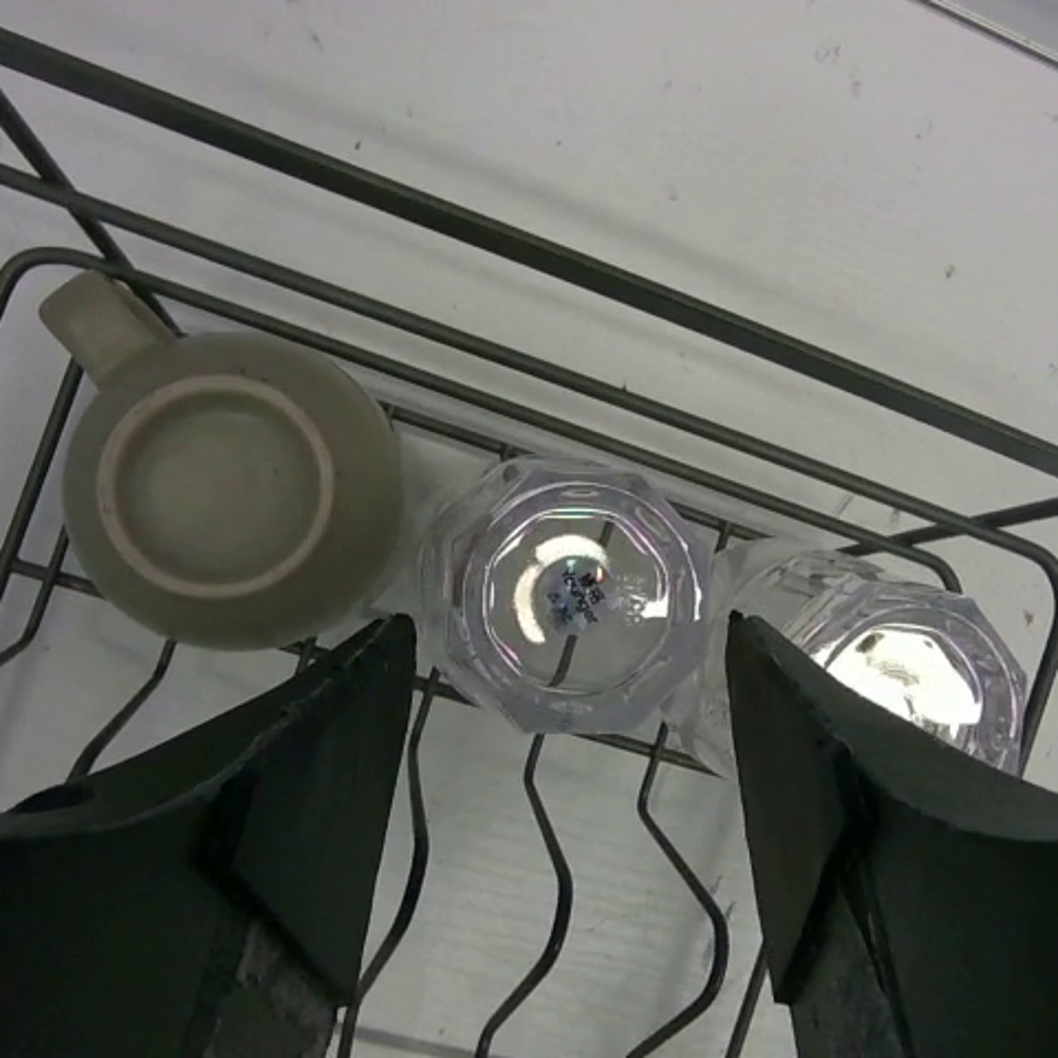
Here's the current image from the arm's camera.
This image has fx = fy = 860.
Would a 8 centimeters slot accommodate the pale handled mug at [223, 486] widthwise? yes
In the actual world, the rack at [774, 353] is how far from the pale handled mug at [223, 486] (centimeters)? 9.6 centimeters
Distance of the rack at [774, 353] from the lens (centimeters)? 13.4 centimeters
